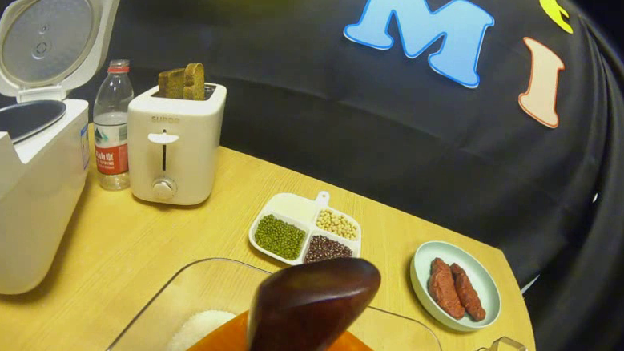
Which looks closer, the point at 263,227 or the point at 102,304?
the point at 102,304

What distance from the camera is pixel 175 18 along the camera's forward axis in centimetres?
48.3

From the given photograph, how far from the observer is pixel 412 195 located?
0.65m

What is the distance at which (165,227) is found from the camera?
293mm

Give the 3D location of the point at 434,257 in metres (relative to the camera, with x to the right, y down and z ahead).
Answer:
(0.222, 0.155, 0.401)

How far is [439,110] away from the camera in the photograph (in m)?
0.56

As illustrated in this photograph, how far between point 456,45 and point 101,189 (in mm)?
810

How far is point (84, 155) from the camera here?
0.24 metres

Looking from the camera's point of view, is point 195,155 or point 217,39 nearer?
point 195,155

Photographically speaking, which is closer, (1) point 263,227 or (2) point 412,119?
(1) point 263,227

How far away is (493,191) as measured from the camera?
60.1 centimetres

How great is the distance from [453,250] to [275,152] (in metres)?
0.47

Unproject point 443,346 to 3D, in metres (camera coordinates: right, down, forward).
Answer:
(0.188, 0.244, 0.238)

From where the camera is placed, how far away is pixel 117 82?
0.24 m

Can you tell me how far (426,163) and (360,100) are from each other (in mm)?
240

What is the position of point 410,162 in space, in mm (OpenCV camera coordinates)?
(247, -42, 615)

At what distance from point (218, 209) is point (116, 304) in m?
0.21

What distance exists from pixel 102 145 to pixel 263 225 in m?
0.27

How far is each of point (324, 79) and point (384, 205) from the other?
1.120ft

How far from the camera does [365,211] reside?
491 mm

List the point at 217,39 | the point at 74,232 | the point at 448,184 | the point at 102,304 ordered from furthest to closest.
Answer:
the point at 448,184 > the point at 217,39 > the point at 74,232 > the point at 102,304

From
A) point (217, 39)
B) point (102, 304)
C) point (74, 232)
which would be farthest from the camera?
point (217, 39)

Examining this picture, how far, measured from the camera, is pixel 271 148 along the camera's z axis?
0.64m
